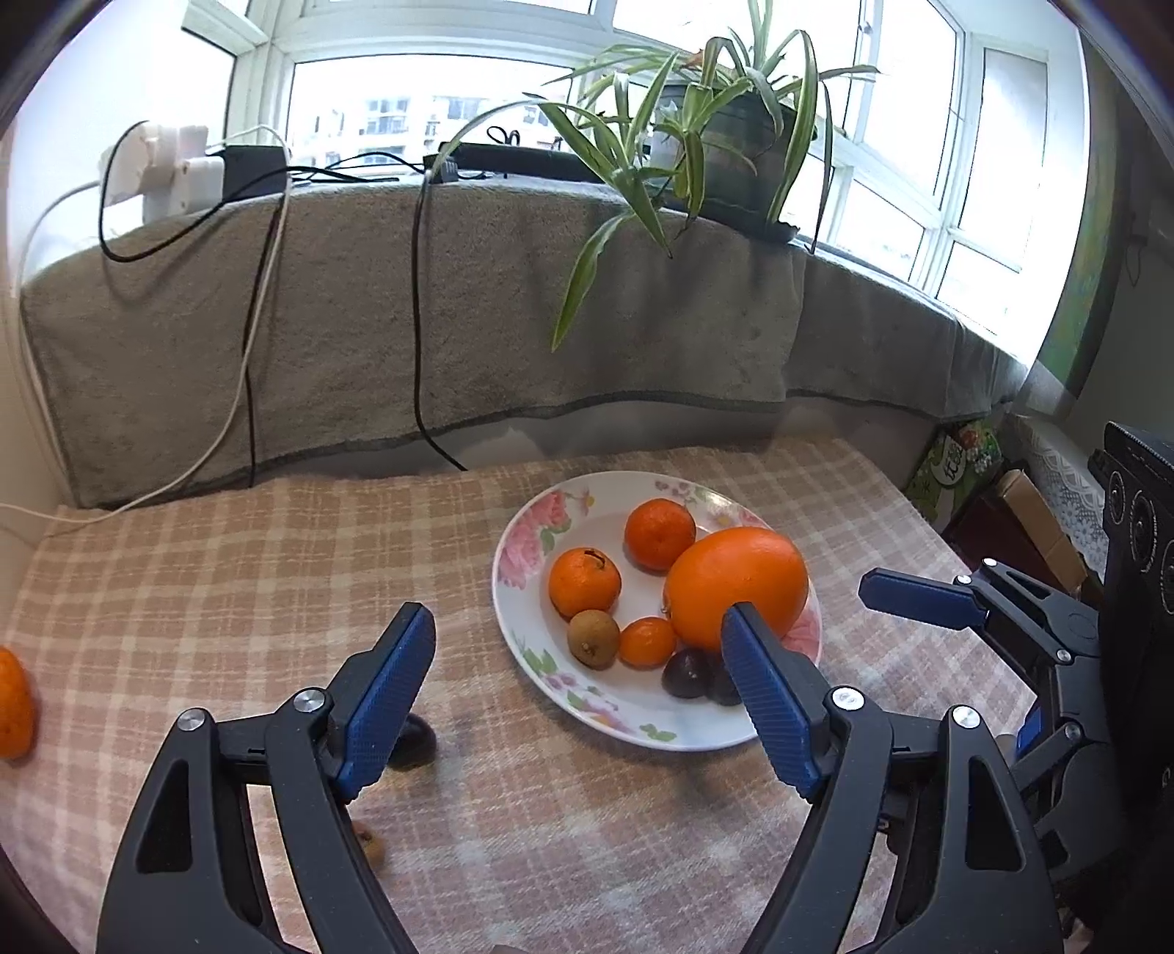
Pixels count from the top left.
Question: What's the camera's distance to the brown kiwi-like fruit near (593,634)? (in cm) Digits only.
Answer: 19.8

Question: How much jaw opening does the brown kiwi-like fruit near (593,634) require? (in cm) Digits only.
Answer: 2.4

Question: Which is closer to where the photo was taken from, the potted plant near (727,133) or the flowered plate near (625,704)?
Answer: flowered plate

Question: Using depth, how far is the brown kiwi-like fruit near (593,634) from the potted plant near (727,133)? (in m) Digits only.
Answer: 0.358

